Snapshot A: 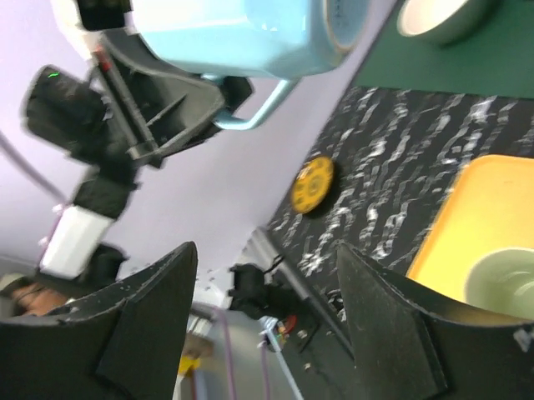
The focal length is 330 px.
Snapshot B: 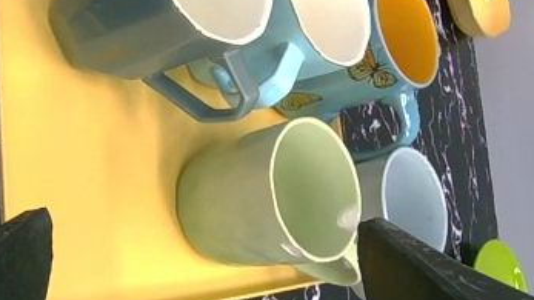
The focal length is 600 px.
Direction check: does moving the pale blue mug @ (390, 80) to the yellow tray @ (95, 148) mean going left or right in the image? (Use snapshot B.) left
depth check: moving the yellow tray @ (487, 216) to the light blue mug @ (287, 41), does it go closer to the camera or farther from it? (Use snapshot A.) closer
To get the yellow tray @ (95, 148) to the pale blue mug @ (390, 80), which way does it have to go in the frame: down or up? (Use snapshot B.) up
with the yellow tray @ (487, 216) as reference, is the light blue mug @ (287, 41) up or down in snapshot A up
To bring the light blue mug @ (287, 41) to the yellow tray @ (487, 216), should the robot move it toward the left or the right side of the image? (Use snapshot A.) right
